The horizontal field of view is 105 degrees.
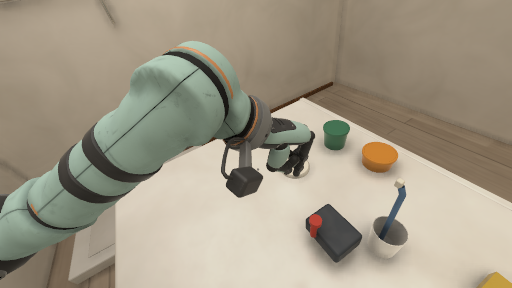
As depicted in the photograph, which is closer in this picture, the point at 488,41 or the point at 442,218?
the point at 442,218

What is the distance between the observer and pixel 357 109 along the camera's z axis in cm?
225.8

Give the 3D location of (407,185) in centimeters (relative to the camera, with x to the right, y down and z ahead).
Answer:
(46.9, 12.8, 61.5)

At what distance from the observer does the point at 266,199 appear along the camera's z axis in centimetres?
65.8

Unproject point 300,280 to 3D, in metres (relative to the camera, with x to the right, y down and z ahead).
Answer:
(0.106, 0.326, 0.475)

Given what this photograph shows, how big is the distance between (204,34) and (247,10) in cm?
45.2

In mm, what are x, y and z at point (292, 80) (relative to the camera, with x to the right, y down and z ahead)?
(448, -780, 2441)

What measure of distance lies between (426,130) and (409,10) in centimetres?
108.1

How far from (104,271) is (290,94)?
7.906 ft

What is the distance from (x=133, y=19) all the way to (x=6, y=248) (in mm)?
1696

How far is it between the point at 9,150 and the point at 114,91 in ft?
2.69

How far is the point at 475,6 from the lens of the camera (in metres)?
1.42

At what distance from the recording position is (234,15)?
174.1 cm

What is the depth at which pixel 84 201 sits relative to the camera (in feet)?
0.62

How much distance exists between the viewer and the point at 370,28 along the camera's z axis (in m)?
2.10

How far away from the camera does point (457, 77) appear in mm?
1677

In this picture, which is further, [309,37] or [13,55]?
[309,37]

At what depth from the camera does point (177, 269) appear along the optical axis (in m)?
0.54

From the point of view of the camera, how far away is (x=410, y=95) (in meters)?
2.06

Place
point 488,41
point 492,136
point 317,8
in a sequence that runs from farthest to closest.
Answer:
point 317,8
point 492,136
point 488,41

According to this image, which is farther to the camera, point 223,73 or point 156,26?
point 156,26

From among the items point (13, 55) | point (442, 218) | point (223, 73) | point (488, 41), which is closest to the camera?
point (223, 73)

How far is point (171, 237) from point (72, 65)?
152.3 cm
